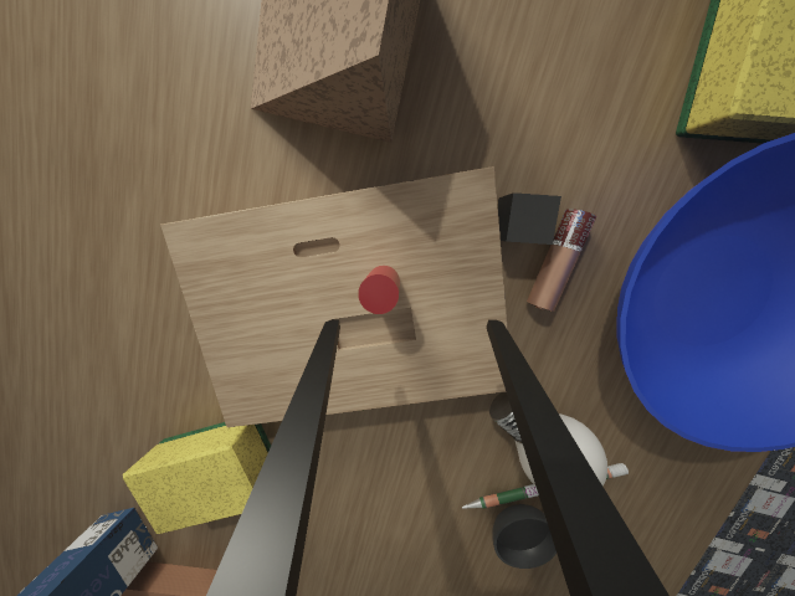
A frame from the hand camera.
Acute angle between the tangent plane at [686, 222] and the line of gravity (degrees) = 56
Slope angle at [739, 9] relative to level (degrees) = 90
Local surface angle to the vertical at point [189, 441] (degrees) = 1
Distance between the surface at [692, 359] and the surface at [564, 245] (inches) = 5
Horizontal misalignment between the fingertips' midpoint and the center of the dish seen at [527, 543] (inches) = 9
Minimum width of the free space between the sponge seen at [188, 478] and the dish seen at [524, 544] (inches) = 7
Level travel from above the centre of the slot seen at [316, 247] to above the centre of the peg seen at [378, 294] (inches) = 2
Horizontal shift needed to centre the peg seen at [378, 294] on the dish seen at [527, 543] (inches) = 10
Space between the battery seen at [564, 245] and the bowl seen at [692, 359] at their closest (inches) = 1
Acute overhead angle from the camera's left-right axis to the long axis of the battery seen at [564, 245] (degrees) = 73
